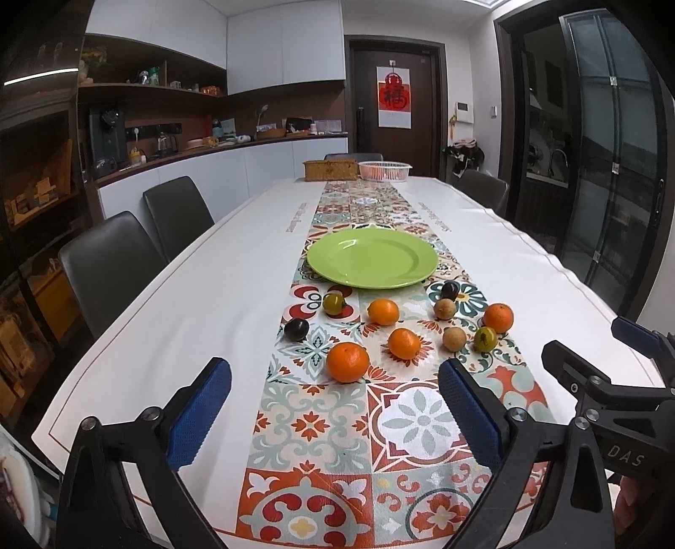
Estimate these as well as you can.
<question>If I'm looking through this camera, how far away is point <261, 407>? Use centimetres.</question>
<answer>Approximately 22 cm.</answer>
<question>Is point <405, 152> more in the foreground than point <303, 91>? (yes/no)</question>
<answer>No.</answer>
<question>How far is point <217, 128> from me, looking through this camera? Use centimetres.</question>
<answer>Approximately 202 cm.</answer>
<question>quick q: point <403, 243> under 20 cm from the cam? (yes/no)</question>
<answer>No.</answer>
<question>Point <478, 141> — depth? Use centimetres.</question>
<answer>Approximately 193 cm.</answer>
<question>What's the distance between point <478, 141> and point <405, 152>? Use centimetres.</question>
<answer>Approximately 78 cm.</answer>
<question>So how far away from us is point <314, 80> in this picture? Use centimetres.</question>
<answer>Approximately 162 cm.</answer>
<question>Determine the distance from point <261, 407> to point <303, 91>. Use centimetres.</question>
<answer>Approximately 254 cm.</answer>
